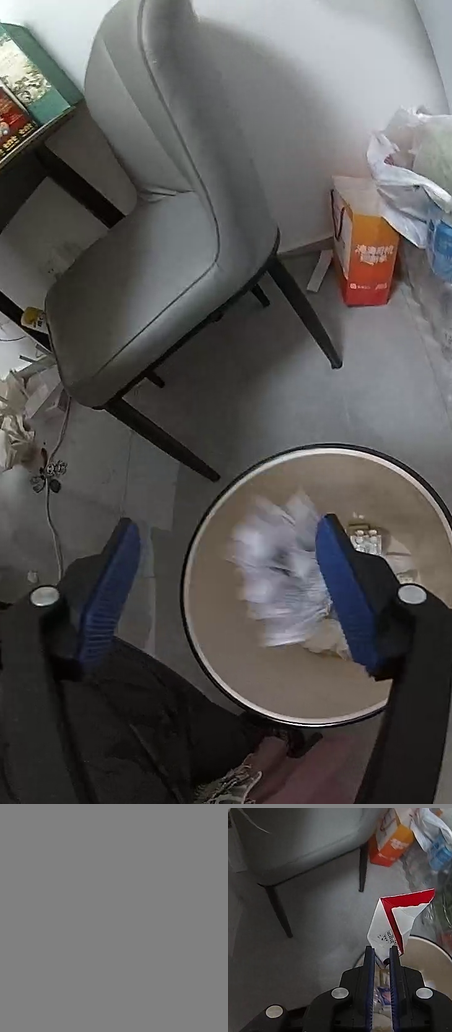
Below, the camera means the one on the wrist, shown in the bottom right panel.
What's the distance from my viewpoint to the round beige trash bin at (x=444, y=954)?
0.419 m.
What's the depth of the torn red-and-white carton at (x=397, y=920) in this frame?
0.147 m.
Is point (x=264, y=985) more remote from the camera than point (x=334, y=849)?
Yes.
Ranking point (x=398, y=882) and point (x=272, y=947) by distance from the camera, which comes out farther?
Point (x=398, y=882).
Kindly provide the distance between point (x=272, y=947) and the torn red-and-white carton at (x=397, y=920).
0.785 m.
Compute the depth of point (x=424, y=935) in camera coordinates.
0.895 m.
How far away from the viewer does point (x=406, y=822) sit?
0.821 m.
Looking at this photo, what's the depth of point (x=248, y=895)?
0.950 m.
